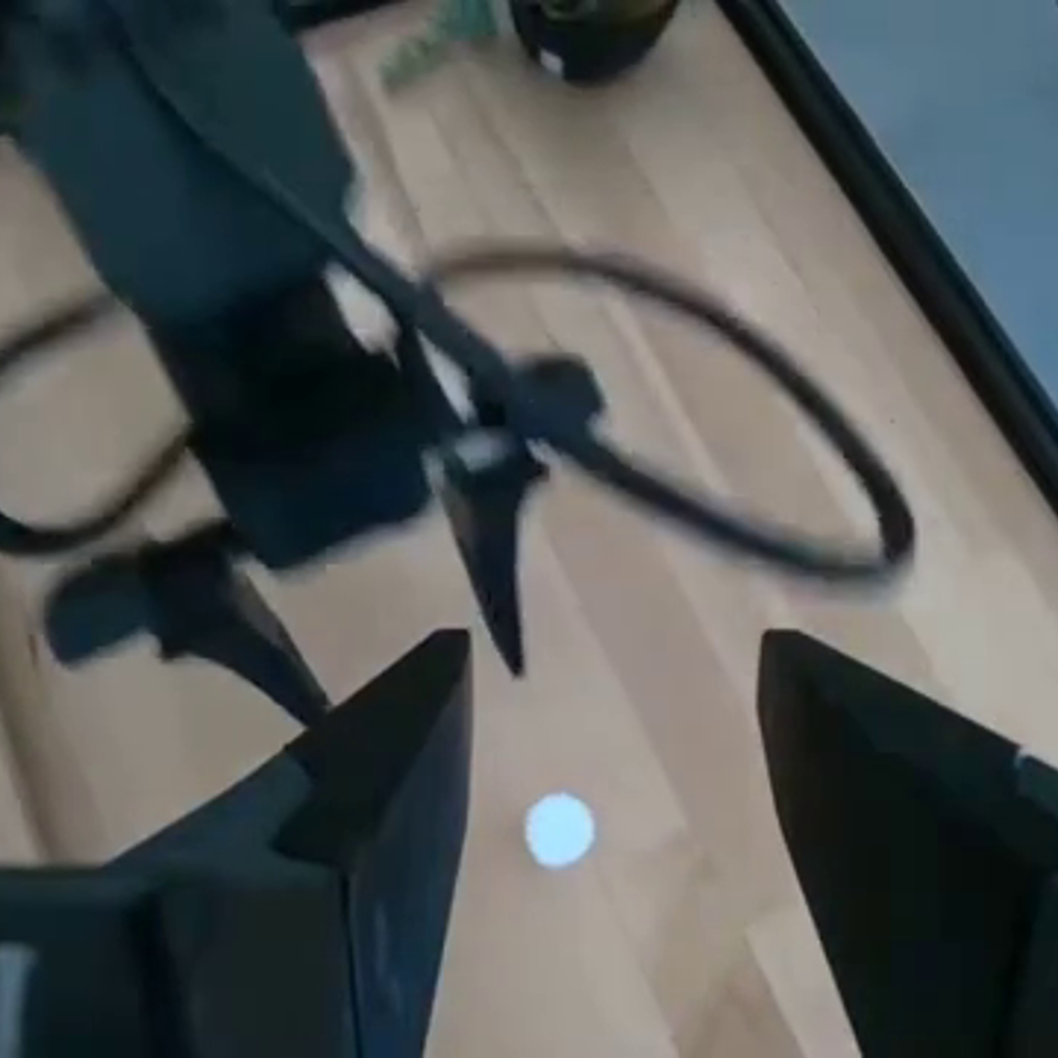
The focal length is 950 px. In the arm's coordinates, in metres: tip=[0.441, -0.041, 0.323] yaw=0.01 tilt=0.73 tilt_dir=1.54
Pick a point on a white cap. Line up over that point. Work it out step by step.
White cap: pixel (562, 833)
Going straight down, the gripper lands at: (513, 834)
Offset right in the image ≈ 0.021 m
Offset up in the image ≈ 0.000 m
Image right, in the arm's axes = (cos(yaw), sin(yaw)) = (cos(0.01), sin(0.01)) = (1.000, 0.010)
Image up, in the arm's axes = (-sin(yaw), cos(yaw)) = (-0.010, 1.000)
Move = offset right × image right + offset up × image up = 0.021 × (1.000, 0.010) + 0.000 × (-0.010, 1.000) = (0.021, 0.000) m
New position = tip + move = (0.441, -0.041) + (0.021, 0.000) = (0.462, -0.041) m
Distance to move = √(0.021² + 0.000²) = 0.021 m
Lined up before the move (within 0.02 m)? 0.021 ≥ 0.02, so no
